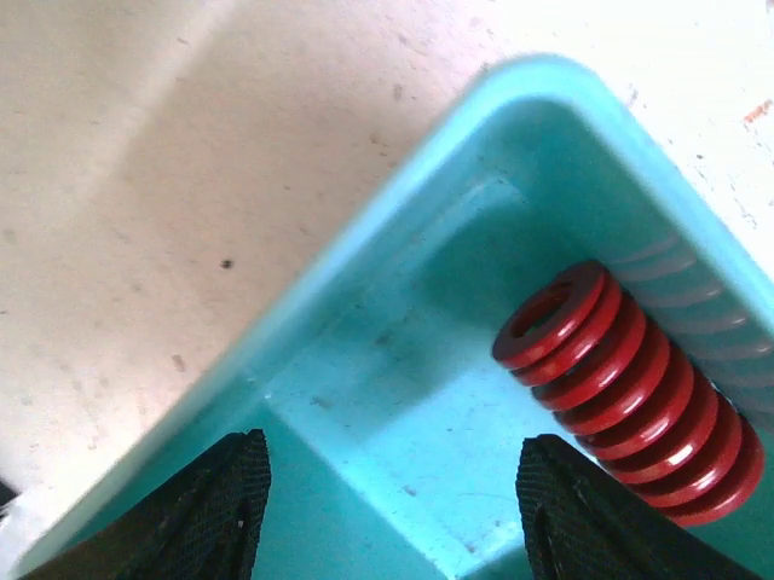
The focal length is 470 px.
Prompt: State the lateral offset of the large red spring @ <629, 393> with respect to the gripper tips. Reply in plain English.
Response: The horizontal offset in the image from the tool tip to the large red spring @ <629, 393> is 4.3 centimeters right.

Prompt: Estimate the vertical offset, in the tool frame, from the end-effector axis to the large red spring @ <629, 393>. Reply in plain English.
Response: In the gripper frame, the vertical correction needed to align with the large red spring @ <629, 393> is 1.8 centimeters up.

